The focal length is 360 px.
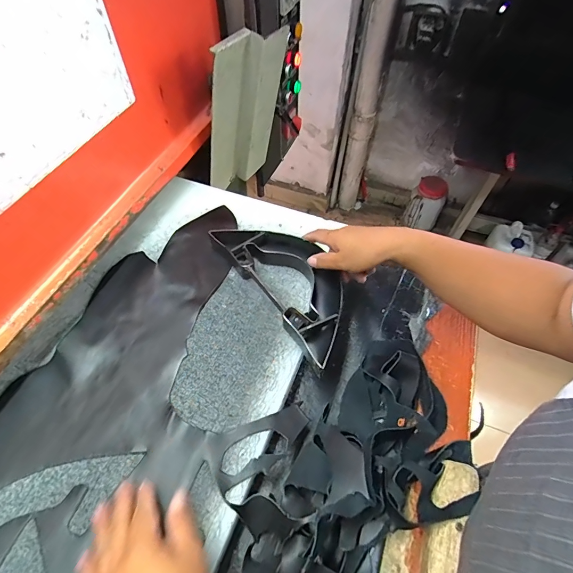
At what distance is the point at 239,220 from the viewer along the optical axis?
1.993 feet

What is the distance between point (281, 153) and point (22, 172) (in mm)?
664

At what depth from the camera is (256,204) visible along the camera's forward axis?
623 millimetres

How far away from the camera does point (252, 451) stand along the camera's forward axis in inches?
15.74

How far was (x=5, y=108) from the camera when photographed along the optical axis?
341 mm

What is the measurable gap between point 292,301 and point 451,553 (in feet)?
1.050

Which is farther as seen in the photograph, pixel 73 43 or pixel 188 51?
pixel 188 51

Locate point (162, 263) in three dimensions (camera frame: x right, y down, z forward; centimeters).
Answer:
(-18.9, -3.4, 54.4)

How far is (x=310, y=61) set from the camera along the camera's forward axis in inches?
55.05

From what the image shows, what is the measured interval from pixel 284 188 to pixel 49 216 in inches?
62.96

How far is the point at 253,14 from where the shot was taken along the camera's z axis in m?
0.617

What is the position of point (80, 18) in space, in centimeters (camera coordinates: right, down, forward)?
(-22.2, -28.9, 38.4)

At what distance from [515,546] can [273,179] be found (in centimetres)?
197.0

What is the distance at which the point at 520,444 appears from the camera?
0.273 meters

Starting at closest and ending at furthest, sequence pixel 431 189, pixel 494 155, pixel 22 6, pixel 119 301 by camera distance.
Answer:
1. pixel 22 6
2. pixel 119 301
3. pixel 494 155
4. pixel 431 189

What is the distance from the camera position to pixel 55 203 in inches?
22.64

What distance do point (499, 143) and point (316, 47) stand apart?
748 millimetres

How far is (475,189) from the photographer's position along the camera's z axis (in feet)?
5.930

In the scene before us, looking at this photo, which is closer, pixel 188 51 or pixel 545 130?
pixel 188 51

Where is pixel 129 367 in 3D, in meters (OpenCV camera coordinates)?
(-0.197, 0.101, 0.450)

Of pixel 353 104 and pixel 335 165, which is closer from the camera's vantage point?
pixel 353 104

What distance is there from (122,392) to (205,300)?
0.515ft

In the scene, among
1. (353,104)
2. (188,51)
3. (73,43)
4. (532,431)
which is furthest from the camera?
(353,104)
